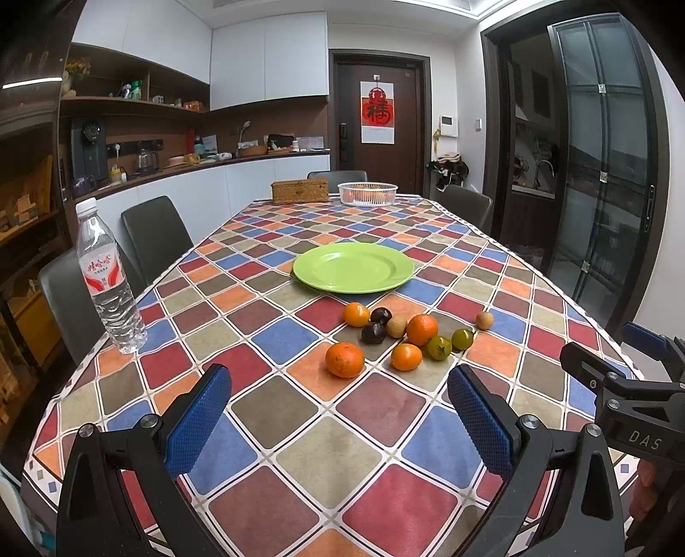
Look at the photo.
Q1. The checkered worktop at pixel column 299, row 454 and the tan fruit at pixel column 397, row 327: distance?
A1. 18.7 cm

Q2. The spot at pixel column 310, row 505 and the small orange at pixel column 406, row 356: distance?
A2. 17.6 cm

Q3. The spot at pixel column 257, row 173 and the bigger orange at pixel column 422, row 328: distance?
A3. 211.6 cm

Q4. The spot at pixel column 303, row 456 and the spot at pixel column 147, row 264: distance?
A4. 106.5 cm

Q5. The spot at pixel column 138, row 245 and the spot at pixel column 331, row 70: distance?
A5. 197.4 cm

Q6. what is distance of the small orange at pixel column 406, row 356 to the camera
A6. 26.7 cm

